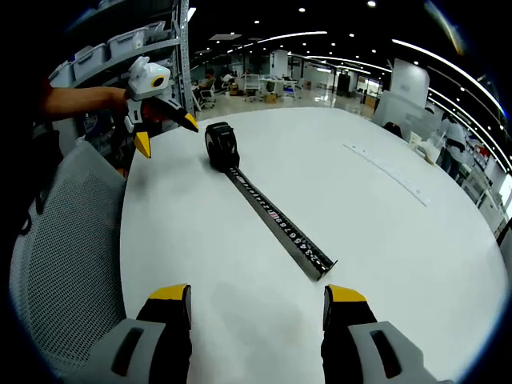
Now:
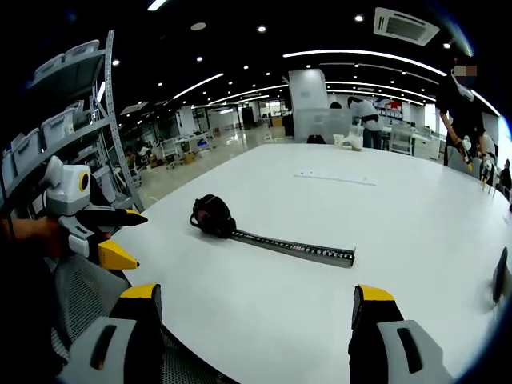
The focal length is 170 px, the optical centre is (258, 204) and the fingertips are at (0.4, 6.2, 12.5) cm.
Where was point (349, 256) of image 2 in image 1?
[323, 266]
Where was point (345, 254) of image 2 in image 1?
[319, 260]
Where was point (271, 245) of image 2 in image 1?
[254, 198]
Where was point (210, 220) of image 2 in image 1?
[214, 147]
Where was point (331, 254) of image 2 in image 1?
[304, 247]
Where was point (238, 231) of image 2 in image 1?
[236, 169]
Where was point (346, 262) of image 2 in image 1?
[315, 271]
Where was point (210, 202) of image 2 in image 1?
[218, 129]
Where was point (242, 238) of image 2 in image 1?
[235, 177]
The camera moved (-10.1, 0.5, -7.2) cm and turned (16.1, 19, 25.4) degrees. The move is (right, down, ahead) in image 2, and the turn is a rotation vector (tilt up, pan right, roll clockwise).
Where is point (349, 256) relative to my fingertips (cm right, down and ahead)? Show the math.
Match in image 1: (323, 266)
Lens distortion: too large to triangulate
Depth ≈ 24.0 cm
Right of the camera ≈ 14.9 cm
Down from the camera ≈ 8.5 cm
Offset = (right, down, depth) - fingertips = (14.9, 8.5, 24.0) - (0.4, 6.2, 12.5) = (14.5, 2.3, 11.5) cm
Would the fingertips close on that exact spot? no
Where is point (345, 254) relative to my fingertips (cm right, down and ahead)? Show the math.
Match in image 1: (319, 260)
Lens distortion: too large to triangulate
Depth ≈ 24.5 cm
Right of the camera ≈ 14.2 cm
Down from the camera ≈ 8.3 cm
Offset = (right, down, depth) - fingertips = (14.2, 8.3, 24.5) - (0.4, 6.2, 12.5) = (13.8, 2.1, 12.0) cm
Would the fingertips close on that exact spot? no
